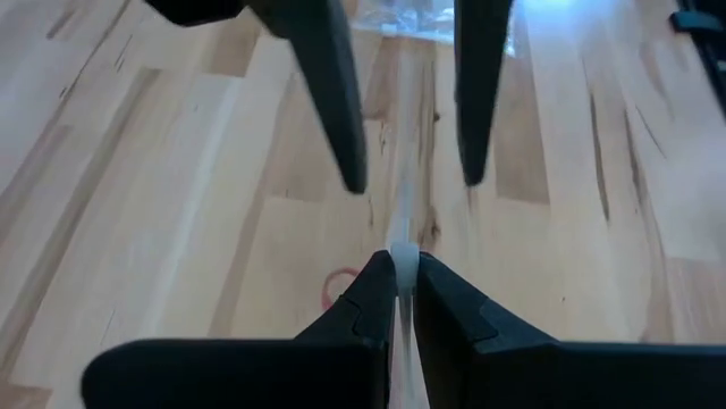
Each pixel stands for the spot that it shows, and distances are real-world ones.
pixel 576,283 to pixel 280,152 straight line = 9 inches
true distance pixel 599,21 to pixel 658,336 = 13 inches
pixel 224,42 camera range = 13 inches
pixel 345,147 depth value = 4 inches
